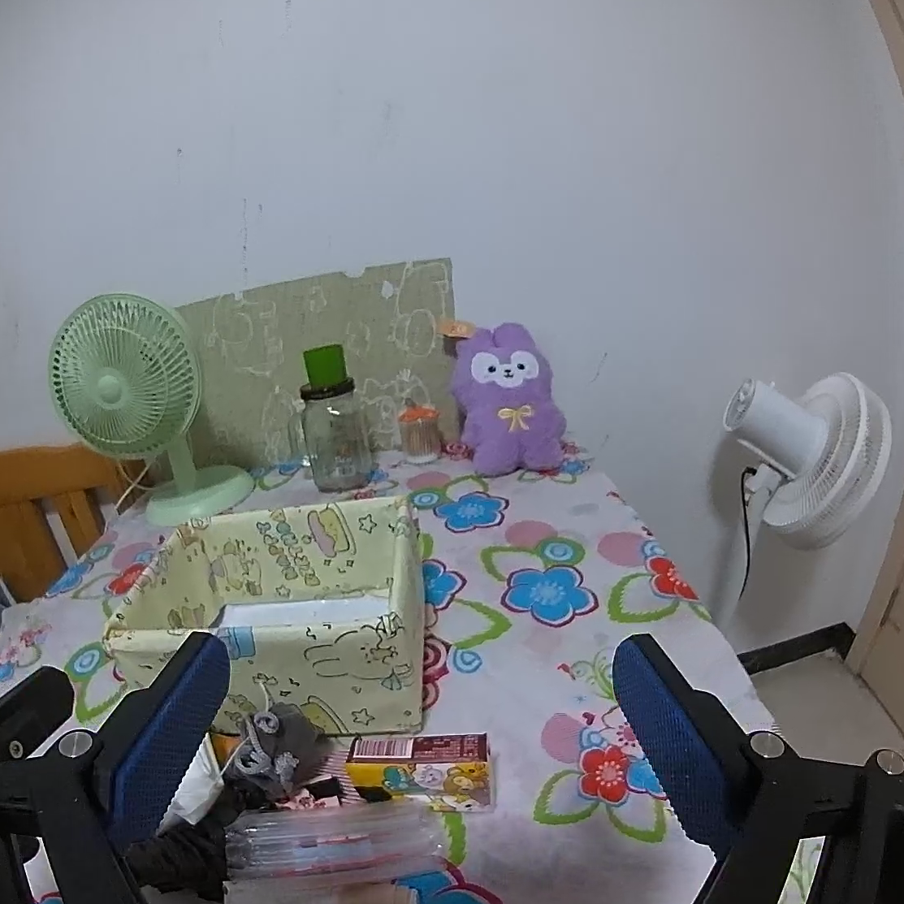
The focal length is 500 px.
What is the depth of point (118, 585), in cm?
50.4
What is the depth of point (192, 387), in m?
0.547
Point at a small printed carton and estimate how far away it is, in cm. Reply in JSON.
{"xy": [420, 773], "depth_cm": 22.3}
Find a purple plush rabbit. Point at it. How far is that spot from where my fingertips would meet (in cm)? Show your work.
Where the fingertips would meet: pixel (424, 637), depth ~ 12.9 cm
Purple plush rabbit: pixel (507, 401), depth ~ 62.5 cm
Ahead = object depth - fingertip depth = 62.5 - 12.9 = 49.6 cm
Right of the fingertips ~ 11.0 cm
Down from the fingertips ~ -16.2 cm
Distance = sqrt(ahead**2 + right**2 + down**2) = sqrt(49.6**2 + 11.0**2 + (-16.2)**2) = 53.3 cm
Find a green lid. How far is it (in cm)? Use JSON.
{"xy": [326, 367], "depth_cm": 60.0}
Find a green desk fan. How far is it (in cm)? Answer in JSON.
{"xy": [131, 405], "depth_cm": 51.7}
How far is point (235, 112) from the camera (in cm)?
54.6
